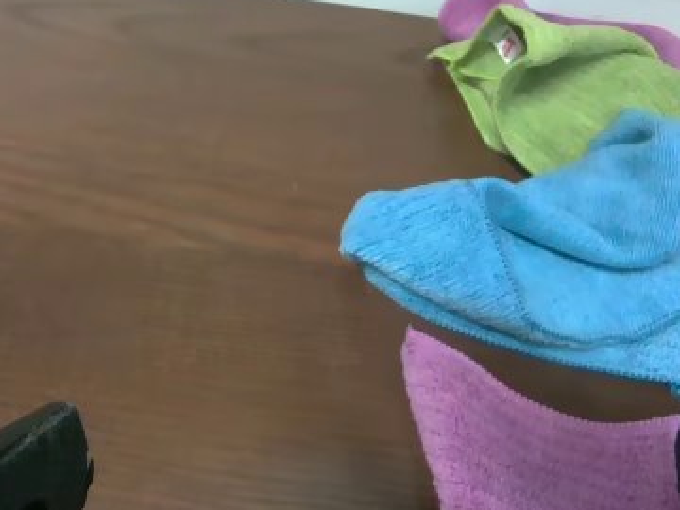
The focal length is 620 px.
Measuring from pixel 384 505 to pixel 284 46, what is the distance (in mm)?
384

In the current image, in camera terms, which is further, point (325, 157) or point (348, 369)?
point (325, 157)

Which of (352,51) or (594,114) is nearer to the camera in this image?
(594,114)

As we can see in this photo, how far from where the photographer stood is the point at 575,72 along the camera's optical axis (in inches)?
15.48

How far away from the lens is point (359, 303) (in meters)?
0.315

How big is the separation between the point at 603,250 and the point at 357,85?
0.780 feet

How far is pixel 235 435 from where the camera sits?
26.0 centimetres

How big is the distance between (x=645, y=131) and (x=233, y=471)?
292mm

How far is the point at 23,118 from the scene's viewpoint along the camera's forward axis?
405 mm

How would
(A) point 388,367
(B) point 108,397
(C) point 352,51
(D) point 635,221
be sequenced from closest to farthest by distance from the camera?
(B) point 108,397, (A) point 388,367, (D) point 635,221, (C) point 352,51

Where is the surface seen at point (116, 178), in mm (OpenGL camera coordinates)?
(-132, 46, -369)

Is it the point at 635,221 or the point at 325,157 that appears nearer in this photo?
the point at 635,221

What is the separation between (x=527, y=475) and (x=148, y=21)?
18.22 inches

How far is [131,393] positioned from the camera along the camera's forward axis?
269 mm

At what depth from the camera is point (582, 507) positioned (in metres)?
0.231

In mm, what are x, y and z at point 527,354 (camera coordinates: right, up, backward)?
(92, -48, -299)

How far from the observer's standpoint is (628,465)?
24.2cm

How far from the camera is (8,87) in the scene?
1.407ft

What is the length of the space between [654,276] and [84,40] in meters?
0.443

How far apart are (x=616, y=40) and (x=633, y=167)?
11.5cm

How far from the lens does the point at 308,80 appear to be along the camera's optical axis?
1.549ft

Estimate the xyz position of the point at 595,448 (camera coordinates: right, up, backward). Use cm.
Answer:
(10.5, -7.9, -24.8)

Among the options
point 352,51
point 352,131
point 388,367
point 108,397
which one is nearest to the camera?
point 108,397
